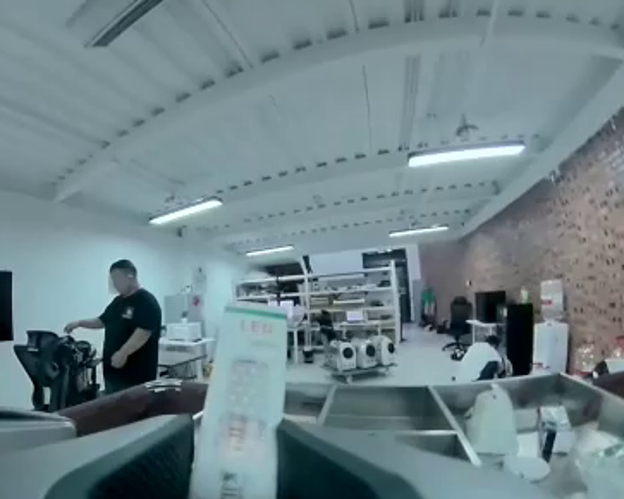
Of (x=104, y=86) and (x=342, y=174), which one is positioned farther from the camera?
(x=342, y=174)

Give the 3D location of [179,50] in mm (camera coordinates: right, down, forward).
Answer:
(-755, -1346, 1358)

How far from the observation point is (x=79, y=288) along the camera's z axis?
96.71 inches

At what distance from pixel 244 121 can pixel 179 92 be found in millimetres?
666

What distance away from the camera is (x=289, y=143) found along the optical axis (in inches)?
107.33

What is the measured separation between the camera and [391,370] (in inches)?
159.84

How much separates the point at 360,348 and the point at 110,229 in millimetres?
4160

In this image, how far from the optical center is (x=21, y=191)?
1.86 m

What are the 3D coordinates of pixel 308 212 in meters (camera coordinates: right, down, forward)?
(-0.052, -0.663, 4.745)

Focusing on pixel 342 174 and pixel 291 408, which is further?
pixel 342 174

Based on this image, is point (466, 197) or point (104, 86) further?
point (466, 197)

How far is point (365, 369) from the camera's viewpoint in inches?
145.28

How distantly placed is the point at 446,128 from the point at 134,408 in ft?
10.96

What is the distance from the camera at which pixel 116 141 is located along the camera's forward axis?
1956 mm

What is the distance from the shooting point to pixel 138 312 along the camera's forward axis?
1.42m

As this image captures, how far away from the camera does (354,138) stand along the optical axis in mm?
2791

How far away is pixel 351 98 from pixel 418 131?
0.94 m
